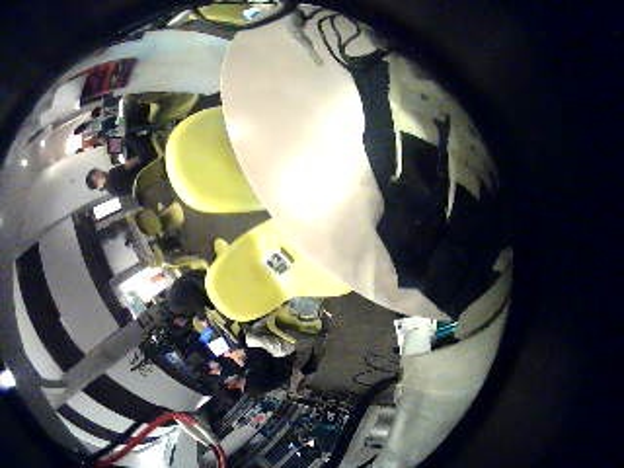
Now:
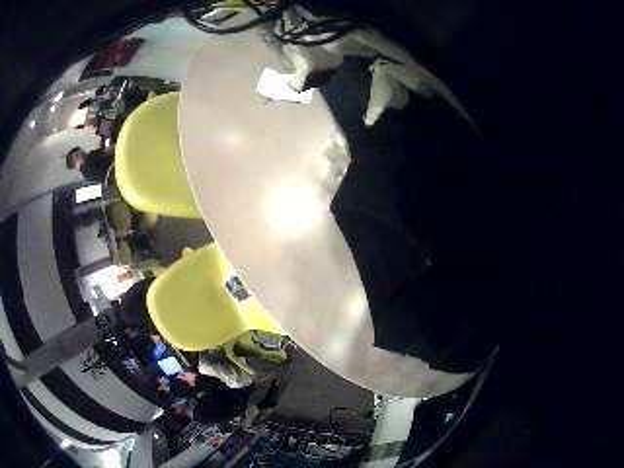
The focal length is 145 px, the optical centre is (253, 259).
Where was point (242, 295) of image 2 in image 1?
[282, 268]
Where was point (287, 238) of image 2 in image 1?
[323, 216]
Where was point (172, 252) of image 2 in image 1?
[206, 245]
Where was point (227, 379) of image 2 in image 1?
[272, 349]
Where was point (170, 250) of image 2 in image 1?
[203, 244]
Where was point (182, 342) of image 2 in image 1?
[237, 314]
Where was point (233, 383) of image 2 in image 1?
[277, 352]
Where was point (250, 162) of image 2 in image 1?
[299, 178]
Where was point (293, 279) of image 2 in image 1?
[328, 236]
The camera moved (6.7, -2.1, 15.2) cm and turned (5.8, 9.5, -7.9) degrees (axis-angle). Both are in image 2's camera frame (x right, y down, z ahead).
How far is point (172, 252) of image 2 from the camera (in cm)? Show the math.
Same point in image 1: (206, 245)
Lens distortion: too large to triangulate
Estimated depth: about 208.6 cm
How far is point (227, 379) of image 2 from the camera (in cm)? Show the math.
Same point in image 1: (272, 349)
Lens distortion: too large to triangulate
Estimated depth: about 87.5 cm
